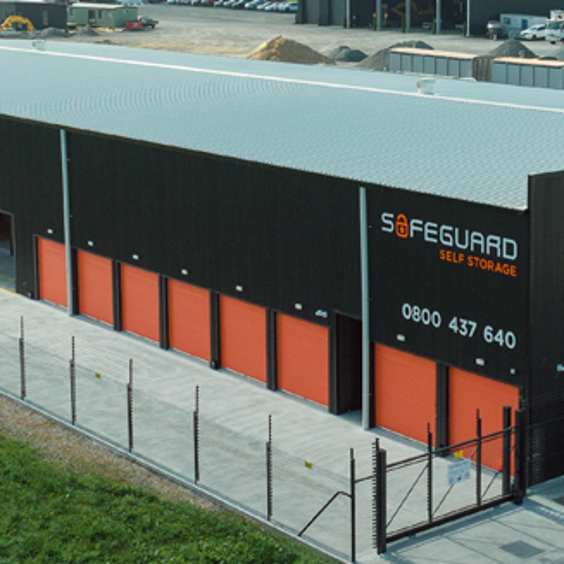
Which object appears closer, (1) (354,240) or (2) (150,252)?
(1) (354,240)

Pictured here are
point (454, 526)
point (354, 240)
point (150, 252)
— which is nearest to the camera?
point (454, 526)

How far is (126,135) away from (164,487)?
14.1m

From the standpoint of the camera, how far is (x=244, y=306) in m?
35.5

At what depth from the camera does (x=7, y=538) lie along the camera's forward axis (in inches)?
985

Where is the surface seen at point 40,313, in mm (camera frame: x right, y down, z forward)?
(-7399, 951, 42195)

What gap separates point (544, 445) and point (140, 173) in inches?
608

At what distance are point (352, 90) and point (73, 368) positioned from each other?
14.6 metres

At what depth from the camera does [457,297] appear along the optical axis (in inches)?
1158

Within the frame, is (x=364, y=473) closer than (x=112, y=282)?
Yes

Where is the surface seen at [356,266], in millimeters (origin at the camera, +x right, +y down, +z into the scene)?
(1718, -360, 31889)

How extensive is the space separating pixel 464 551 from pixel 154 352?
14.9 meters

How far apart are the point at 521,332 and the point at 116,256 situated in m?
15.5

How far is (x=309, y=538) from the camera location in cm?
2553

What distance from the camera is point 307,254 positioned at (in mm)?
33154

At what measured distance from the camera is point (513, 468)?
27790 mm

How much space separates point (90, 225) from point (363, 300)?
12.1m

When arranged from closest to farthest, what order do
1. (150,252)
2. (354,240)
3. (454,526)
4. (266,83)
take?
(454,526), (354,240), (150,252), (266,83)

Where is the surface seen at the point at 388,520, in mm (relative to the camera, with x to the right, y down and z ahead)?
(2044, 4549, 26326)

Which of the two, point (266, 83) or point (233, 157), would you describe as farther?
point (266, 83)

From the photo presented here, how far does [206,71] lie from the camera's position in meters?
50.3

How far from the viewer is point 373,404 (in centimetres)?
3198

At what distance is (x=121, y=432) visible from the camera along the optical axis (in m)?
31.2
